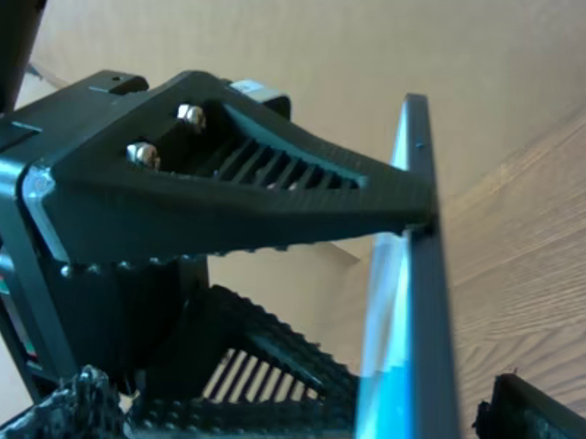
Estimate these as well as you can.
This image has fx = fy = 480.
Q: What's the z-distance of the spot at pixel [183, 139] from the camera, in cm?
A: 11.3 centimetres
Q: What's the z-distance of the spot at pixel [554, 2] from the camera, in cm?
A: 42.2 centimetres
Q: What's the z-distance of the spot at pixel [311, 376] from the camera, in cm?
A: 15.7 centimetres
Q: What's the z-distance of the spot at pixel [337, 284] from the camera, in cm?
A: 102.9 centimetres
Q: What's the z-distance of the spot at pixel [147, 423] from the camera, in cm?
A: 13.9 centimetres
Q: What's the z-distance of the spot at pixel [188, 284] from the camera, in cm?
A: 17.3 centimetres
